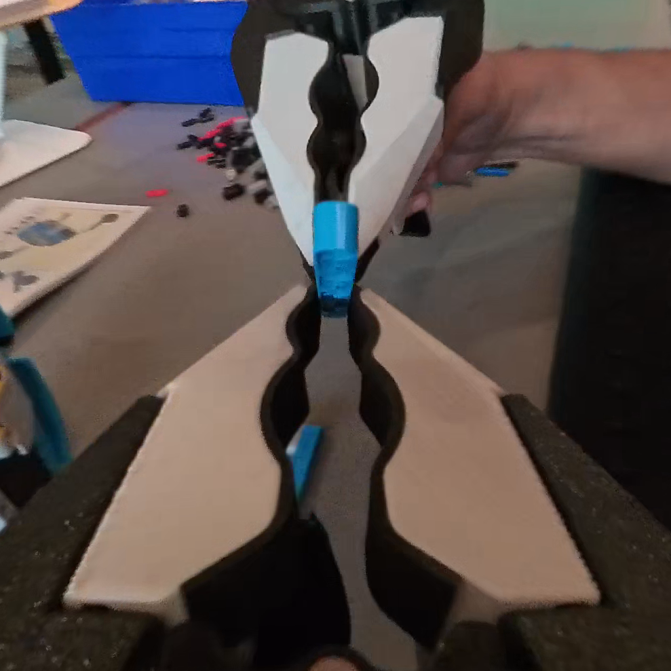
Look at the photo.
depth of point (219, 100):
60.1 cm.
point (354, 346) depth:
12.6 cm.
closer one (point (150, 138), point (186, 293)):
Point (186, 293).
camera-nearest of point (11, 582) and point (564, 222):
Point (11, 582).
